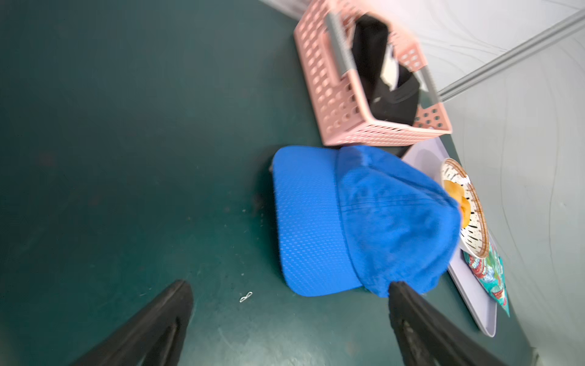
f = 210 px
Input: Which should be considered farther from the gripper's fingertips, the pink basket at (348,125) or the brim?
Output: The pink basket.
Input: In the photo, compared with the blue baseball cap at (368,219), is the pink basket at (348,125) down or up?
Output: Up.
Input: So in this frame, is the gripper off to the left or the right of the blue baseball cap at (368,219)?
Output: Left.
